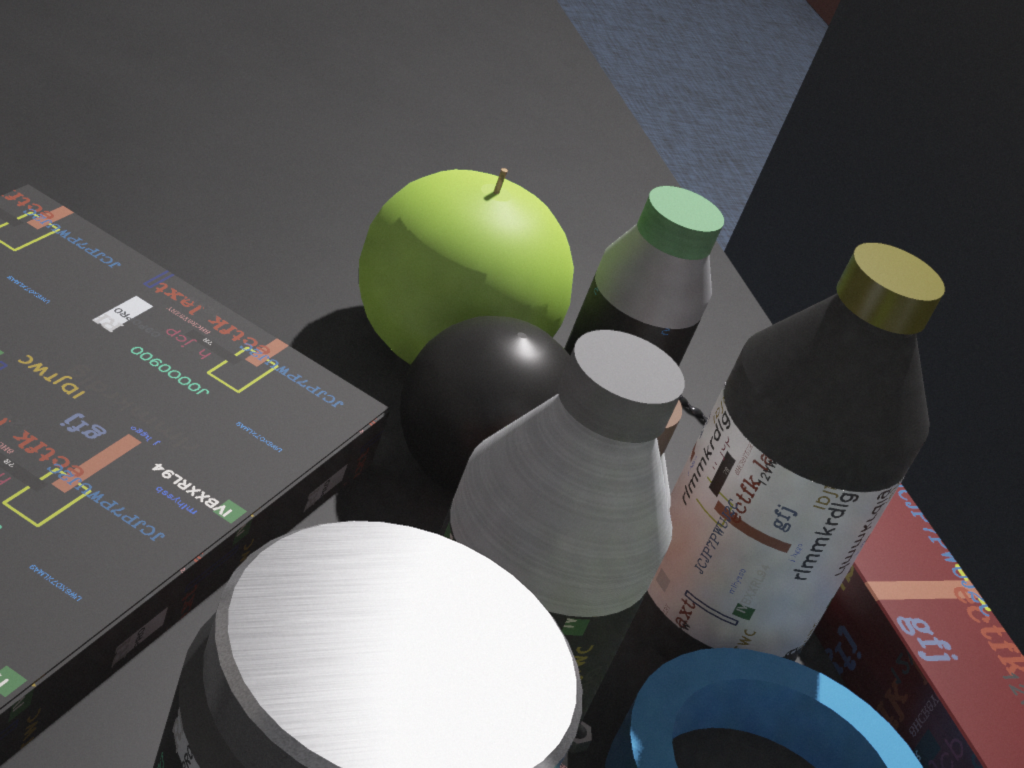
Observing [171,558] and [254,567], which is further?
[171,558]

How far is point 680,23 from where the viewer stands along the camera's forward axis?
315.6 cm

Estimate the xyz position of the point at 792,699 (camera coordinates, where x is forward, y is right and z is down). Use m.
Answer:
(0.552, 0.092, 0.103)

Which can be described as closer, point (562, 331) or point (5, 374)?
point (5, 374)

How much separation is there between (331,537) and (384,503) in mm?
255

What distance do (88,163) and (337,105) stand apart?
152 millimetres

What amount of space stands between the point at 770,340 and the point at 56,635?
23.5cm

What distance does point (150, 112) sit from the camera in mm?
760

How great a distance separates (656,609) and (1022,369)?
0.620m

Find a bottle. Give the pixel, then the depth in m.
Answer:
(796, 465), 0.524 m

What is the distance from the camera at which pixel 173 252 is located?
0.678m

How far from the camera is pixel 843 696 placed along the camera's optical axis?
55.5cm

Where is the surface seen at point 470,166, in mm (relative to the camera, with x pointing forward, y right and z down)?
(816, -20, -105)

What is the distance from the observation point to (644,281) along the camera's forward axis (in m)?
0.629

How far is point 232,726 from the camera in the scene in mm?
306

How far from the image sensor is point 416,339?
633 mm

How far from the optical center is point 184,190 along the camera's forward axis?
71.7 cm

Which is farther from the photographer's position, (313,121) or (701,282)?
(313,121)
